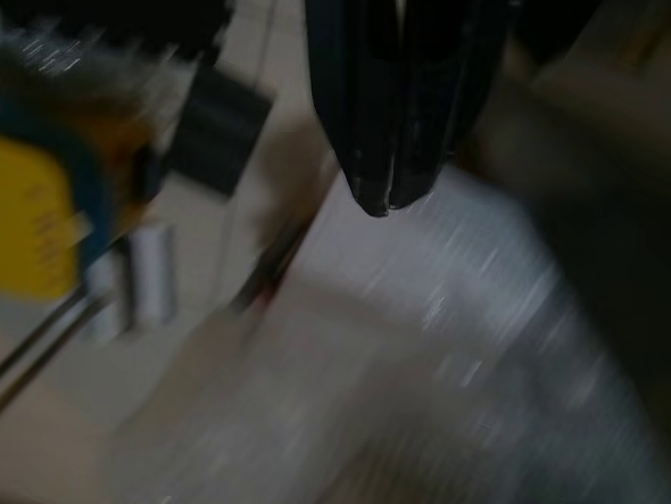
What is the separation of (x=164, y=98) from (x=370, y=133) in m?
0.81

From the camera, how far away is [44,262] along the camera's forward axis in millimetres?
629

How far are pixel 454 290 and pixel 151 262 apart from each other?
0.69m

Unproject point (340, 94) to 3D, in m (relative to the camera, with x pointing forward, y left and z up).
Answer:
(0.073, -0.001, 0.025)

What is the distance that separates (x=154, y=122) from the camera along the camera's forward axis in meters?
0.81

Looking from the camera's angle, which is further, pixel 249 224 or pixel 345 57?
pixel 249 224

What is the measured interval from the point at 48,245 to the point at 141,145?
0.26 m

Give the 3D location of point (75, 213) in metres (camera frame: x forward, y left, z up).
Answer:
(0.623, 0.356, 0.053)

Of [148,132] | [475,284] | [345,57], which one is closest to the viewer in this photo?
[345,57]

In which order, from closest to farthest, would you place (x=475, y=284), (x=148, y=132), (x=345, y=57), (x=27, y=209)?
(x=345, y=57), (x=475, y=284), (x=27, y=209), (x=148, y=132)

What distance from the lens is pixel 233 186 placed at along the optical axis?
0.85 meters

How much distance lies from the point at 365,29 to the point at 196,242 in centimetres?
89.3

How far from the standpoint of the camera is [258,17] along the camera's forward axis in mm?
728

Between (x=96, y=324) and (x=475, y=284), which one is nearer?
(x=475, y=284)

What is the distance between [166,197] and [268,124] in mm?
251

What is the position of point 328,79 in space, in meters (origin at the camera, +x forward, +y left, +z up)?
(0.071, 0.001, 0.027)

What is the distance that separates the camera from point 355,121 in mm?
76

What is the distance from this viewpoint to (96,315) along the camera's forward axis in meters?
0.85

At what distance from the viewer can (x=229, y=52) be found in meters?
0.76

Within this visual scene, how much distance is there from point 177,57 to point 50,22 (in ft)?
0.63

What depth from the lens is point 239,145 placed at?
2.680 feet

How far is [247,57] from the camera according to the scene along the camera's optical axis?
76.4 cm
